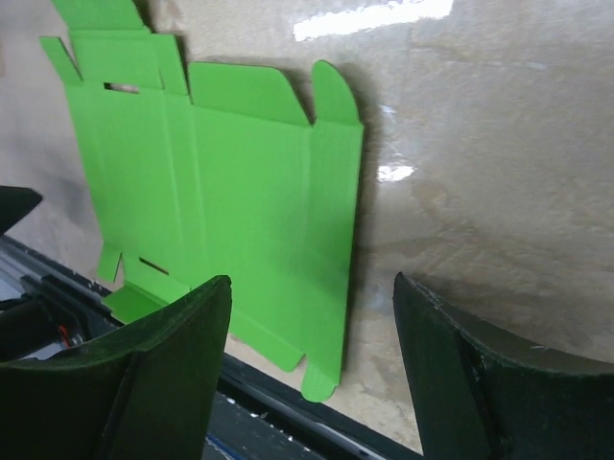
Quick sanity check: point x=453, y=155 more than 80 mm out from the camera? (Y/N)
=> Y
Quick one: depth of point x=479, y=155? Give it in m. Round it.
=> Somewhere near 0.12 m.
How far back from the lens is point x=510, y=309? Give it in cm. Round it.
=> Estimated at 13 cm.
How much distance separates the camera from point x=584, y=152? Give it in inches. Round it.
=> It's 4 in away.
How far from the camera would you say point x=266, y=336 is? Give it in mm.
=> Estimated at 218 mm.
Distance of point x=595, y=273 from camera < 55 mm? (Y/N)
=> N
